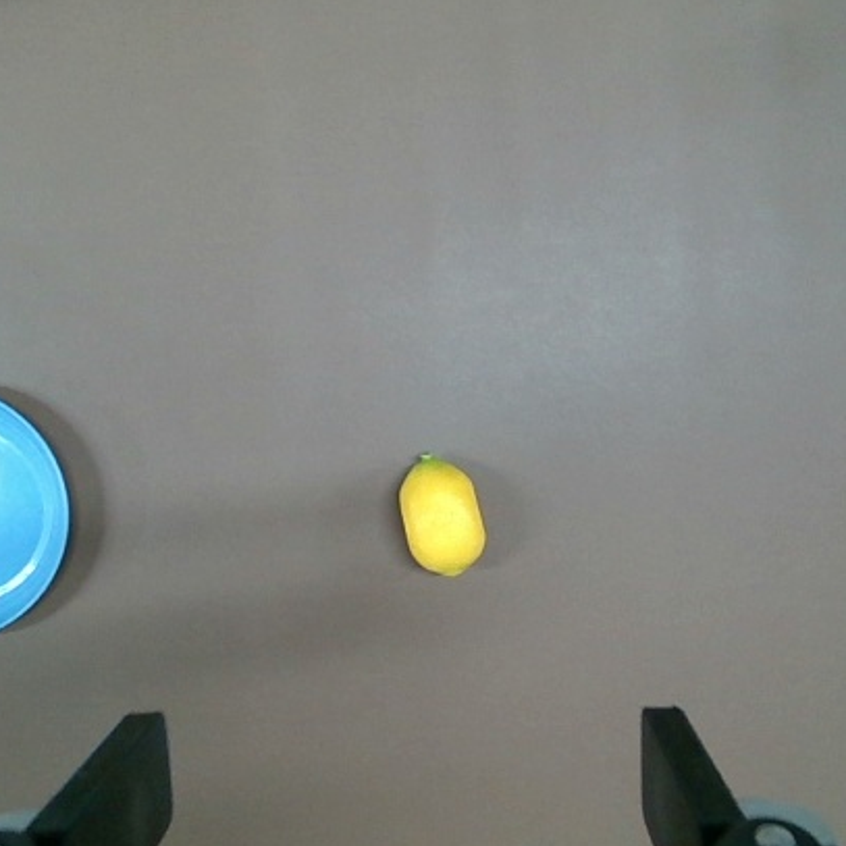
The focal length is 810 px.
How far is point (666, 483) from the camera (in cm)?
63.8
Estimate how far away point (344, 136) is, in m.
0.621
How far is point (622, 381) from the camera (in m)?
0.634
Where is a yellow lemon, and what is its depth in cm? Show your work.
Pixel: (439, 501)
Edge pixels: (425, 454), (455, 575)
Size in pixels = √((455 − 425)² + (575 − 454)²) = 125 px
Actual size ≈ 9.3 cm
Distance from the camera = focal length × actual size / size in pixels = 810 × 9.3 / 125 = 60.3 cm
